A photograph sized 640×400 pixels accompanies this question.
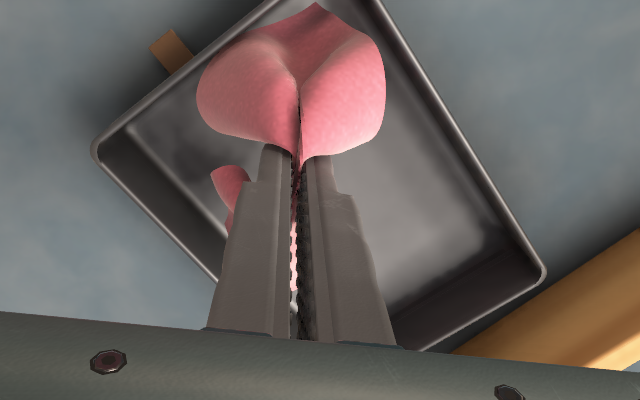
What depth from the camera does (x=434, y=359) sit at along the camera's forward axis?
0.263 ft

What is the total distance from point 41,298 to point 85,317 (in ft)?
0.10

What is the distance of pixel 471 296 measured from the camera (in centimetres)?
32.0

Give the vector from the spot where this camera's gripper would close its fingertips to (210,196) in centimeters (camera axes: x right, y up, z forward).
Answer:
(-5.8, -1.0, 10.4)

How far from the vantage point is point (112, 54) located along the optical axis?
0.28m

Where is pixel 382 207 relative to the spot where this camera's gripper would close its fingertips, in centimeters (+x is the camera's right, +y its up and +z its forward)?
(5.1, -1.7, 11.4)

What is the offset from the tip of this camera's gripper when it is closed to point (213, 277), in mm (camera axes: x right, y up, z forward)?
(-49, -56, 75)

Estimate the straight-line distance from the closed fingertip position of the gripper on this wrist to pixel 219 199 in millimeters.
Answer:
118

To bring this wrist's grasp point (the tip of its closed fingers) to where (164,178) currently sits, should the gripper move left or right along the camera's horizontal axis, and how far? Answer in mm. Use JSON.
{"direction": "left", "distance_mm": 82}

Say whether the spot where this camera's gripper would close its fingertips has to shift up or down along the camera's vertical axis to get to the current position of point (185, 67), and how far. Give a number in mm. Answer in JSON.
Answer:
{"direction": "up", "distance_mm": 51}

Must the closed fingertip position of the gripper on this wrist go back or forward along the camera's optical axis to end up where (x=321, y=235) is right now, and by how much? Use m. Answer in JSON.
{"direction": "back", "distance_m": 0.072}

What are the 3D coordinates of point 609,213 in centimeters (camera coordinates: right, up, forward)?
(19.6, -0.9, 33.7)

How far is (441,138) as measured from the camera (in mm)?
304

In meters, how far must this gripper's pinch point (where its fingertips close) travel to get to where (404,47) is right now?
0.08

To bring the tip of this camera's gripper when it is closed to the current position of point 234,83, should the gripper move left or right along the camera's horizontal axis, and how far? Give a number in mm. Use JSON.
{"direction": "left", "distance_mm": 25}

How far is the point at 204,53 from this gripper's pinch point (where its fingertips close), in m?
0.07

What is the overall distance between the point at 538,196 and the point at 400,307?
12.0 cm

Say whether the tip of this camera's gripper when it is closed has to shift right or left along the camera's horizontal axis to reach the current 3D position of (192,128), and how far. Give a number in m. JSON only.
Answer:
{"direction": "left", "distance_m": 0.064}

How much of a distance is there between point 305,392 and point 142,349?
24 mm

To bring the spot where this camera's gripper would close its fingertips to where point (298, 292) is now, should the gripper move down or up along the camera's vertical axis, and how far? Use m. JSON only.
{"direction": "down", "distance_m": 0.039}
